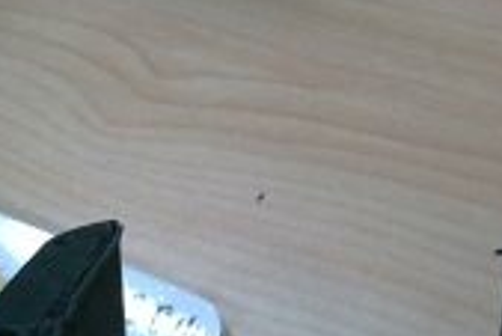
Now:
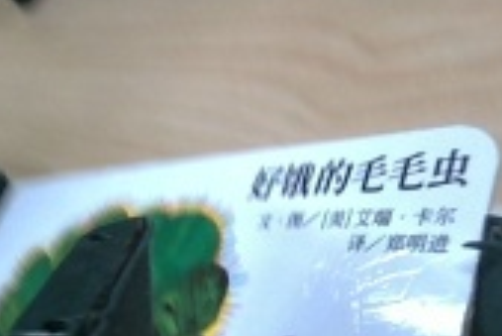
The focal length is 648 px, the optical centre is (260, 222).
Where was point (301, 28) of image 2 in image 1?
[101, 36]
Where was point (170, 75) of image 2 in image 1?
out of view
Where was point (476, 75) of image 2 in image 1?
[226, 114]
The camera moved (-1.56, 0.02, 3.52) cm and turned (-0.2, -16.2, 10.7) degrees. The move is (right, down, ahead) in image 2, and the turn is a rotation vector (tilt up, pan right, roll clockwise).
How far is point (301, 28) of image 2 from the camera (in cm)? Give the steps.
In image 1: (101, 36)
Lens distortion: small
With the camera's turn undone = (101, 36) rotated by (0.2, 16.2, -10.7) degrees = (256, 55)
Disparity in x = 256 - 301 = -45 px
Pixels from centre = 256 - 260 = -4 px
Depth = (focal length · move right - pixels from centre · move ahead) / disparity = (648 · (-1.56) - (-4) · 3.52) / (-45) = (-1010.88 - (-14.08)) / (-45) = -996.8 / (-45) = 22.2 cm
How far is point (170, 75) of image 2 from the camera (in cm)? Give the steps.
In image 1: out of view, so can't triangulate
Depth ≈ 24.7 cm
